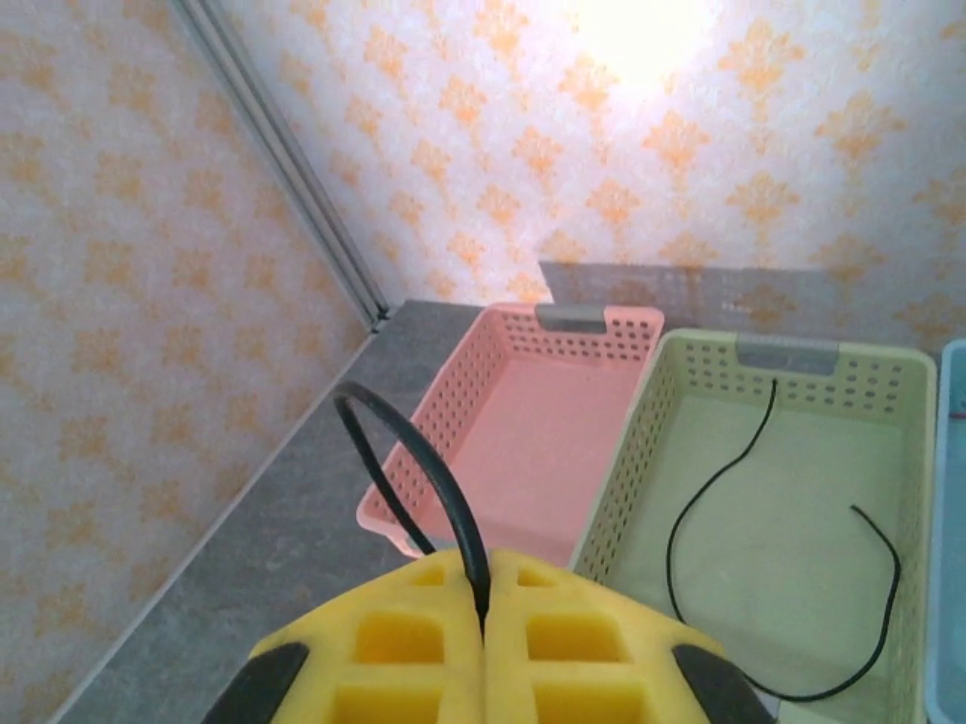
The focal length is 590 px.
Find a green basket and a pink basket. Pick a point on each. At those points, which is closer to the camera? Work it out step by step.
Green basket: pixel (782, 576), depth ≈ 44.4 cm
Pink basket: pixel (524, 406), depth ≈ 65.9 cm
Comparison: 44.4 < 65.9
Answer: green basket
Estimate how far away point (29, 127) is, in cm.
55.7
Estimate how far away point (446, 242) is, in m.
0.773
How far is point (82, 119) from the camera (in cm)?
59.1
